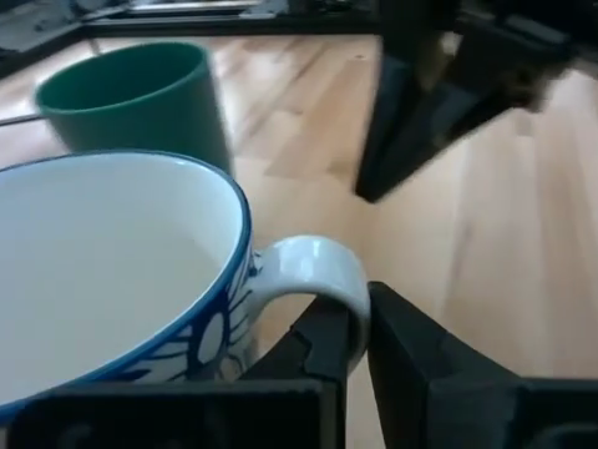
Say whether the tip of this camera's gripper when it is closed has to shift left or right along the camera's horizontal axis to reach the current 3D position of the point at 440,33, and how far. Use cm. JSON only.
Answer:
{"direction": "right", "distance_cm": 3.9}

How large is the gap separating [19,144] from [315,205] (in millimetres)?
305

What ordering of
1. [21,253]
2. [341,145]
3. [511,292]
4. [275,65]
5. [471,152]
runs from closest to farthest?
[21,253]
[511,292]
[471,152]
[341,145]
[275,65]

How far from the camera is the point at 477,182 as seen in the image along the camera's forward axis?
25.2 cm

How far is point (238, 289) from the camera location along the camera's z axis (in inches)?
3.49

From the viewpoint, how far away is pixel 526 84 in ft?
0.437

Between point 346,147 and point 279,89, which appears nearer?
point 346,147

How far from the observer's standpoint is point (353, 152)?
0.974 ft

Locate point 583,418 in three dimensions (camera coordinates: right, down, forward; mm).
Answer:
(25, 17, 34)

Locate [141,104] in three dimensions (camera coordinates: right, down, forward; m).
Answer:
(-0.061, -0.047, 0.160)

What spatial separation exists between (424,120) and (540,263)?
10.7 cm

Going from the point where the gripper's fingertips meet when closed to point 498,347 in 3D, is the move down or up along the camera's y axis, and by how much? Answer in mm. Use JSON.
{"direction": "down", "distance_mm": 33}

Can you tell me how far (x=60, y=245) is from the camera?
134 mm

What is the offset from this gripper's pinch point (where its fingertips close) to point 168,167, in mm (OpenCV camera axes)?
(-55, -37, 17)

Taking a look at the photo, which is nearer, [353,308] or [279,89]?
[353,308]

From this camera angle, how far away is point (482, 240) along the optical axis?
0.215 metres

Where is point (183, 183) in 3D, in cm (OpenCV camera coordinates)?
(-3.5, -1.2, 12.4)

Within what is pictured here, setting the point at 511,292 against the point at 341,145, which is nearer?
the point at 511,292

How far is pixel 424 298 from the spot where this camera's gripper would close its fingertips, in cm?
9.7

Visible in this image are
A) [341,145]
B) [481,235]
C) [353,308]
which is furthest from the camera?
[341,145]

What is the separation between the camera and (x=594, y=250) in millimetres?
199

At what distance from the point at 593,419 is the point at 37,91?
0.709ft

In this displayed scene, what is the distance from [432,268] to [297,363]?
15.8 cm

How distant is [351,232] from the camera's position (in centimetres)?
23.4

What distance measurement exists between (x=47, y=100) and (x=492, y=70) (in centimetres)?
18.2

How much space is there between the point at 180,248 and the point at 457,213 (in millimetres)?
168

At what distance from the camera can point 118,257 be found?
13.5 cm
